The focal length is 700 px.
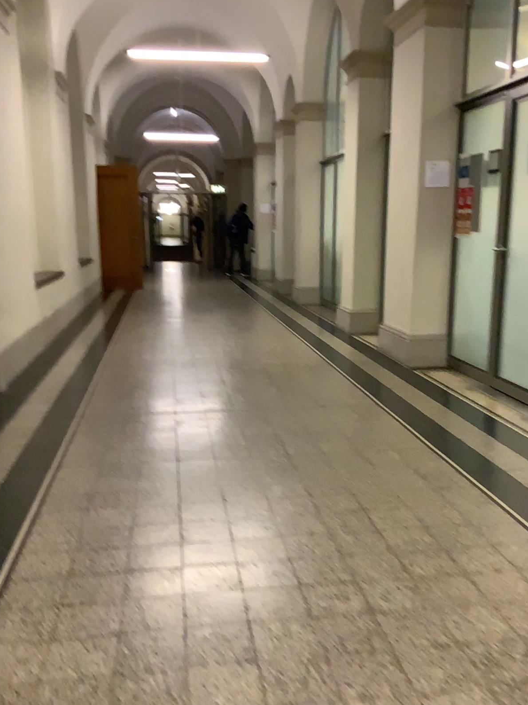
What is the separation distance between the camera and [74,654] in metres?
2.03

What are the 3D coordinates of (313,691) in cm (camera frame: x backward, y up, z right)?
(-187, -91, 13)

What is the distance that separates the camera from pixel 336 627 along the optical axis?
2166mm

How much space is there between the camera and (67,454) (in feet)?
12.6

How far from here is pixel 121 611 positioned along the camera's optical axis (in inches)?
89.1

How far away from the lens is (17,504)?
3.17 metres

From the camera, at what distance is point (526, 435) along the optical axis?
4144mm

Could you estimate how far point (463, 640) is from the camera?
6.84 feet

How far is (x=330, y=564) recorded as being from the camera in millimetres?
2578

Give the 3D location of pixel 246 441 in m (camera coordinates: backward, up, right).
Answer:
(-4.06, -0.51, -0.10)

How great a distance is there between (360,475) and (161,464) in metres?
1.03

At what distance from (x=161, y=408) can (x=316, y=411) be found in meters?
1.04

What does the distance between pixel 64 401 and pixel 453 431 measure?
2.62m

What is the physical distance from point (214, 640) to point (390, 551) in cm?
87

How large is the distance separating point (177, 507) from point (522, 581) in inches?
57.4

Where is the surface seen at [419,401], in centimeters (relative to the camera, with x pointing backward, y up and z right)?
(-488, -34, 109)

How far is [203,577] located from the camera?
248 cm
